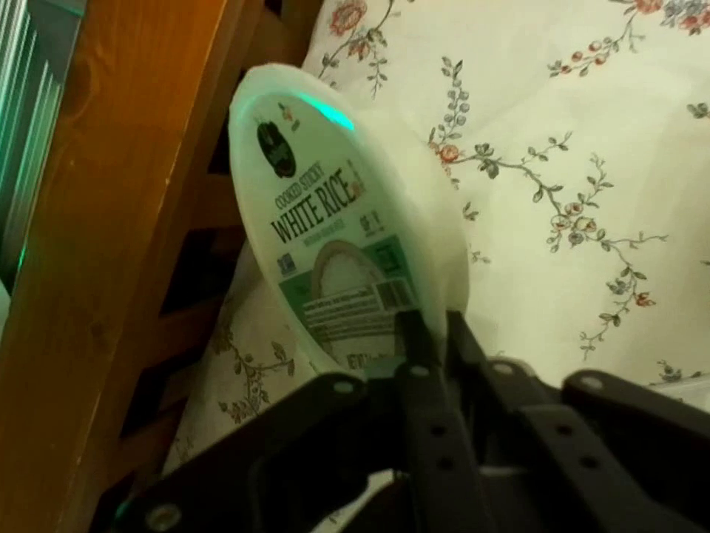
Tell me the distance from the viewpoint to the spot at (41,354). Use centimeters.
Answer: 26.6 centimeters
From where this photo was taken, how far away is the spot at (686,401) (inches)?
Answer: 12.0 inches
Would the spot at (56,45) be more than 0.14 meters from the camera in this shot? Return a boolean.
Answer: true
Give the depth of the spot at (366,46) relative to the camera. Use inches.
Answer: 12.3 inches
